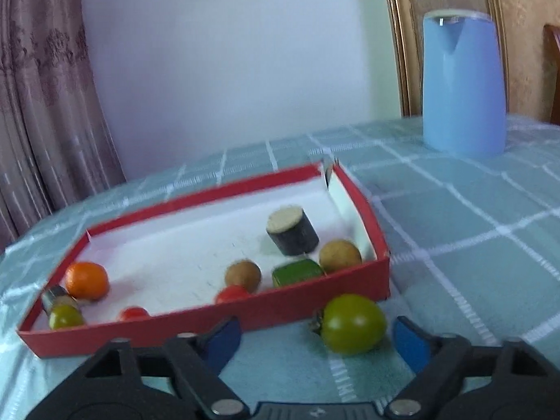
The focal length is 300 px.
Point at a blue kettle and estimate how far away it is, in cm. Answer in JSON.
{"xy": [464, 98], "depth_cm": 36.7}
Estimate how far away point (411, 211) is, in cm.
28.1
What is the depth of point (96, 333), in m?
0.160
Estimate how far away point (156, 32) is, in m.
0.819
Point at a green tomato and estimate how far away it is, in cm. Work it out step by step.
Pixel: (353, 324)
Edge pixels: (321, 317), (384, 333)
Apparent size = √((384 - 321)² + (333 - 317)²) = 65 px
True size ≈ 3.4 cm
Depth = focal length × true size / apparent size = 300 × 3.4 / 65 = 15.7 cm
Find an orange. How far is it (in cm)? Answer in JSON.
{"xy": [86, 280], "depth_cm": 20.9}
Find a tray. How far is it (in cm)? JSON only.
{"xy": [166, 256], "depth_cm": 27.4}
